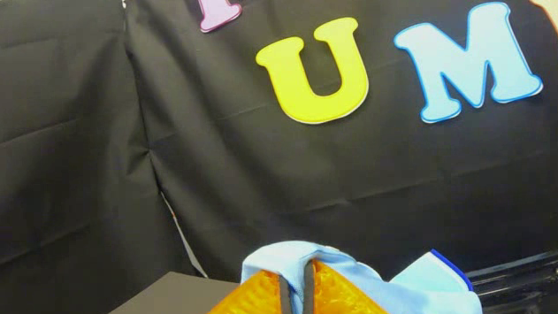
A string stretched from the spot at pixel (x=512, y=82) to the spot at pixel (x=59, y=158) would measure 51.4 in.
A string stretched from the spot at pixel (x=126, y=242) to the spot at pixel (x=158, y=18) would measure 35.2 in.
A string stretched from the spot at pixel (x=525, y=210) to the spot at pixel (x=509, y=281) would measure 22.0 in.
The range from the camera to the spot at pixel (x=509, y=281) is 9.6 in.
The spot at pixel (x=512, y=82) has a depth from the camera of 21.8 in.
